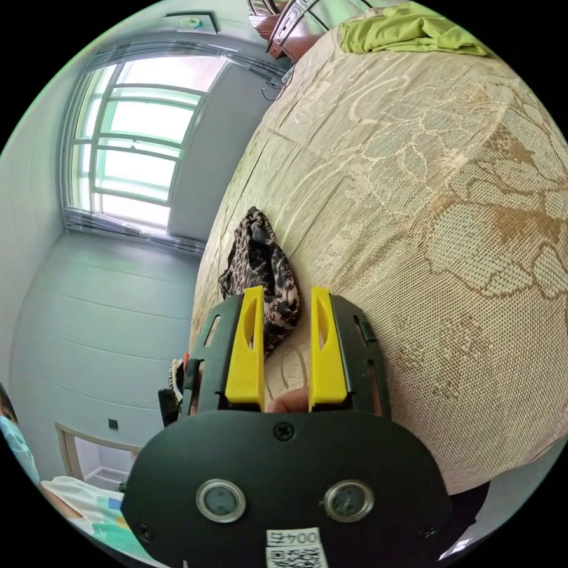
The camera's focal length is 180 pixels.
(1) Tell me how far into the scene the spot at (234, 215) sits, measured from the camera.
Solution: Somewhere near 91.1 centimetres.
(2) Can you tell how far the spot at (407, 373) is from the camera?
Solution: Maybe 10.5 centimetres.
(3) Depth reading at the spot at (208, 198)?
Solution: 226.7 centimetres.
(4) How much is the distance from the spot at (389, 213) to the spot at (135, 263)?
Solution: Estimated: 337.8 centimetres.
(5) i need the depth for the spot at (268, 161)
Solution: About 62.3 centimetres.
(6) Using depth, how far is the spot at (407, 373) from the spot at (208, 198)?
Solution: 277.7 centimetres
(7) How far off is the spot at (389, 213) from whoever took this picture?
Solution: Looks like 15.8 centimetres.
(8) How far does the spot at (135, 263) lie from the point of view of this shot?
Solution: I'd say 233.8 centimetres.
